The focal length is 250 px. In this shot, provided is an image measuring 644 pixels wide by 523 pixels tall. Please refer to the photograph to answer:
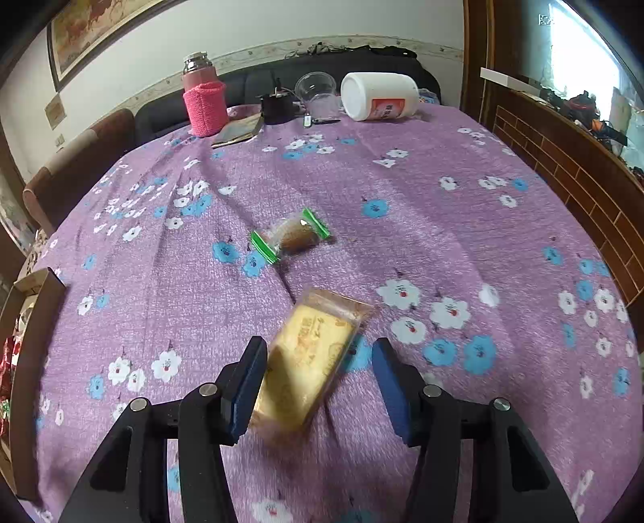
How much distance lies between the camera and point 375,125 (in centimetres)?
32.3

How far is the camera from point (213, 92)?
336 mm

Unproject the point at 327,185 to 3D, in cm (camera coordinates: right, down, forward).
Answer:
(0.9, -8.9, 22.8)

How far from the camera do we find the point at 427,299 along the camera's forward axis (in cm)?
14.7

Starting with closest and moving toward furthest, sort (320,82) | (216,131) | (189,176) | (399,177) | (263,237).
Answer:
1. (263,237)
2. (399,177)
3. (189,176)
4. (320,82)
5. (216,131)

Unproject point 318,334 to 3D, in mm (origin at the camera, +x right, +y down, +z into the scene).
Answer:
(0, 30, 130)

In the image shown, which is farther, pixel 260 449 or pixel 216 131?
pixel 216 131

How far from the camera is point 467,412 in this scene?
0.207 ft

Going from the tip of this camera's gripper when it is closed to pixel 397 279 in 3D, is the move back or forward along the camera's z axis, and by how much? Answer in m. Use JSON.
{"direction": "forward", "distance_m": 0.029}

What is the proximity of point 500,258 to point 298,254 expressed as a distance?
0.528ft

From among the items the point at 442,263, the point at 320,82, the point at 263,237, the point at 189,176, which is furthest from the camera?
the point at 320,82

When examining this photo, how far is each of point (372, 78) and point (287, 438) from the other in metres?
0.433

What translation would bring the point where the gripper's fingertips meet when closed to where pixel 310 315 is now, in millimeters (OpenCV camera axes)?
(-6, -16, 8)

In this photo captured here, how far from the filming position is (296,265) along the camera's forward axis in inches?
6.81

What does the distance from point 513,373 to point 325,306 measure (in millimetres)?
128

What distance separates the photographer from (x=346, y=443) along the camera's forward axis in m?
0.102

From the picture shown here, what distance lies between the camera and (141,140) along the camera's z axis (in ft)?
3.603

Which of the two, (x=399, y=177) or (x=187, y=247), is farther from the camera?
(x=399, y=177)

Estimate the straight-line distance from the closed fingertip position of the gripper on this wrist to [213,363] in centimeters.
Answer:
6.7

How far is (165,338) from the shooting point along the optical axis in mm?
148

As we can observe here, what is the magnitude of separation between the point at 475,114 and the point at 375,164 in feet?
4.604

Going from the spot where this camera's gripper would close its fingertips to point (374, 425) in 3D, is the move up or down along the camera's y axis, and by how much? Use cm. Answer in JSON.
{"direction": "down", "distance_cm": 3.8}

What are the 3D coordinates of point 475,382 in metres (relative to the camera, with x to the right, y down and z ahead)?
(0.089, 0.060, 0.111)

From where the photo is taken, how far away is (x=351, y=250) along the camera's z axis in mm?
177

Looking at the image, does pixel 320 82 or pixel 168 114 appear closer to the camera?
pixel 320 82

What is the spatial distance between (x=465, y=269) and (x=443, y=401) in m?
0.117

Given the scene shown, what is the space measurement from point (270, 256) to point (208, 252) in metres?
0.062
